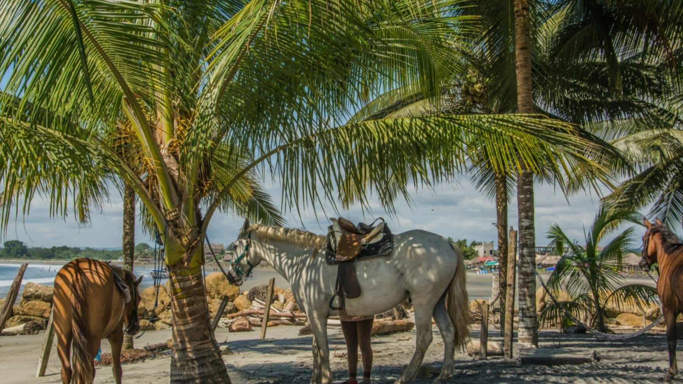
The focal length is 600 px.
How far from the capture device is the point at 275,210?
676 inches

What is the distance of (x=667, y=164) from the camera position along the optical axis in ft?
56.7

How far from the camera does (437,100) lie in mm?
9679

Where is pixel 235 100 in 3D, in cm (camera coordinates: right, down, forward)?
(-107, -93, 597)

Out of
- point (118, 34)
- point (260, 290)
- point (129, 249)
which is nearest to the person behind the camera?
point (118, 34)

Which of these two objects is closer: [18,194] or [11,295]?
[18,194]

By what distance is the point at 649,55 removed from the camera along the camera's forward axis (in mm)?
12110

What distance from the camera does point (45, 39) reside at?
186 inches

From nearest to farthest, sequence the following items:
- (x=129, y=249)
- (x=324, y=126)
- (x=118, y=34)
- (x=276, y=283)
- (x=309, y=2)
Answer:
(x=309, y=2), (x=118, y=34), (x=324, y=126), (x=129, y=249), (x=276, y=283)

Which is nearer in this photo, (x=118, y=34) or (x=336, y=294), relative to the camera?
(x=118, y=34)

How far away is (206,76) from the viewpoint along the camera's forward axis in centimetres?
606

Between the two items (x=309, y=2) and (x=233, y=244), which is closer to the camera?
(x=309, y=2)

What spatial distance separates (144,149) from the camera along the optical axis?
6.23m

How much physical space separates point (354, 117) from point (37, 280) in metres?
57.1

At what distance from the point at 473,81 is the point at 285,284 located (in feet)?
102

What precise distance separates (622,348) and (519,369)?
3.57 m

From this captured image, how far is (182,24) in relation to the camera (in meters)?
6.37

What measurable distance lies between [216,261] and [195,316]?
0.94 meters

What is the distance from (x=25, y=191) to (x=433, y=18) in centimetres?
478

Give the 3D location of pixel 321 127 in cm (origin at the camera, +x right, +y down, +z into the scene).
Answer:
(-21, -68, 622)

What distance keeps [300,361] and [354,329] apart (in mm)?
2619

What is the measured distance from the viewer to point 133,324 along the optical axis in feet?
22.0

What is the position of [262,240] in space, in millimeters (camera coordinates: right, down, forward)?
(-960, 583, 7206)
